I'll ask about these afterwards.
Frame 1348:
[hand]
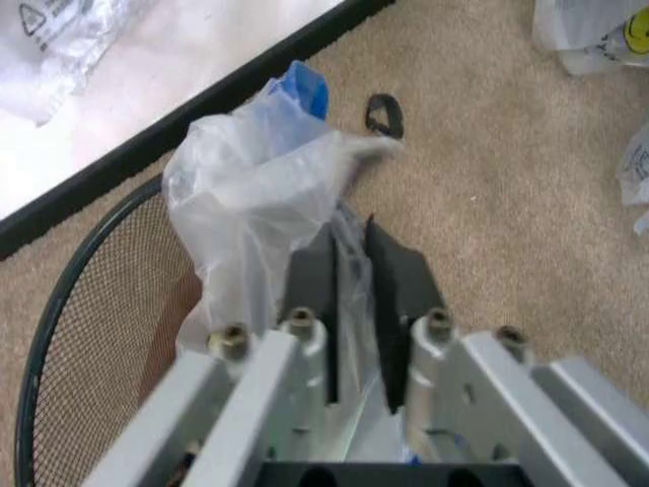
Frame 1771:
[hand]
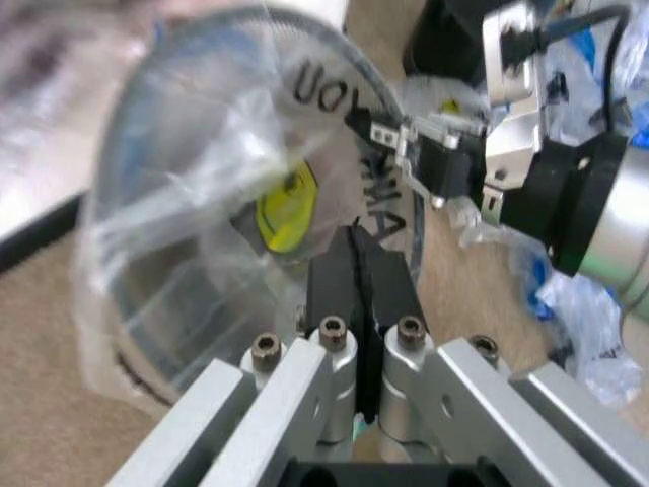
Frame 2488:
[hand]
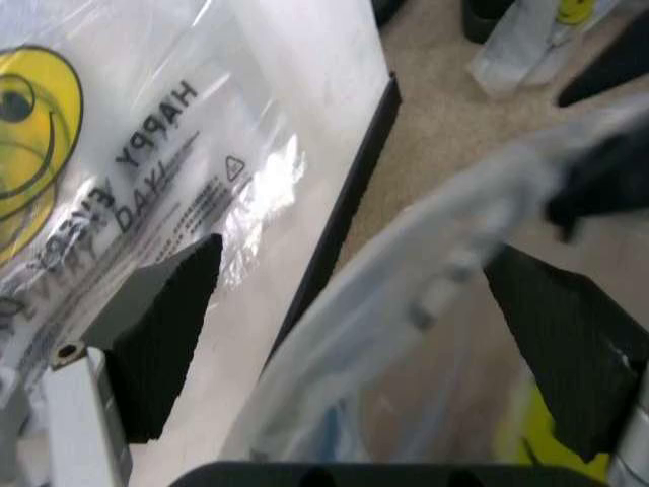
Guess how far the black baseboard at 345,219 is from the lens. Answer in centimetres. 55.2
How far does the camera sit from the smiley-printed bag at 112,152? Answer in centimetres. 23.9
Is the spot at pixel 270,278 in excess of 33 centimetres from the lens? Yes
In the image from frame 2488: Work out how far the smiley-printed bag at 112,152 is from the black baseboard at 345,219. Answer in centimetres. 36.7
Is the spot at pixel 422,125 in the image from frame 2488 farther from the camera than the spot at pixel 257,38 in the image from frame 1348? Yes
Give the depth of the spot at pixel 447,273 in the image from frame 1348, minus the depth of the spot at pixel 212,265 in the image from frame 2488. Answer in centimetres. 36.2
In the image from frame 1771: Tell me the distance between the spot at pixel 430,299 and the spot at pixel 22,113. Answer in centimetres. 63.7
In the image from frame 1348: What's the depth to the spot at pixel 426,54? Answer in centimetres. 56.6
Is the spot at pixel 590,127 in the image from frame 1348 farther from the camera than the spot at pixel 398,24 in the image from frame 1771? No
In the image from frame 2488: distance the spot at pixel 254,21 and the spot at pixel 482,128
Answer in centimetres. 38.9
